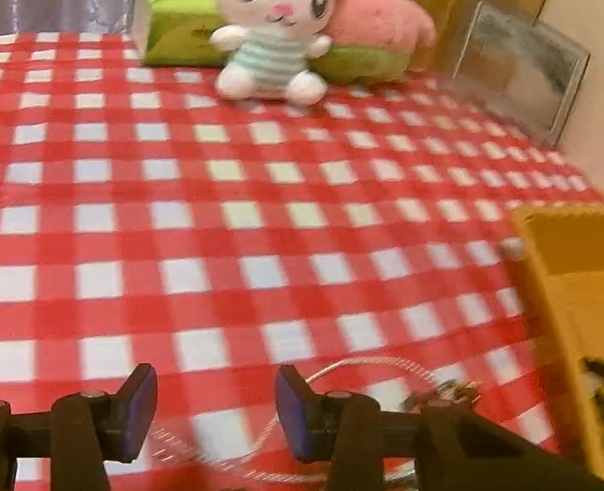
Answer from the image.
- Answer this for the image: pixel 222,431 closer to the camera than pixel 496,406?
- yes
- What depth does the camera see pixel 497,76 at (centimeters)?
- Approximately 62.1 cm.
- Order pixel 106,73 and pixel 242,261 by distance to the camera: which is closest?
- The nearer one is pixel 242,261.
- I want to know how far pixel 330,124 is from pixel 410,20. Give it in centimeters.
- That's roughly 19.2 cm.
- Please tell me the depth of pixel 410,20 as seen from the camera. Give it in centimeters.
- It's about 51.7 cm away.
- How far would I have to move to get from pixel 497,76 to pixel 496,406 in a straight line (centimeters)?
- Somewhere around 51.7 cm.
- Range to pixel 330,124 (centimeters)?
- Somewhere near 47.9 cm.
- What's the spatial distance between pixel 222,431 and pixel 242,261 (centimeters)?
- About 12.3 cm apart.
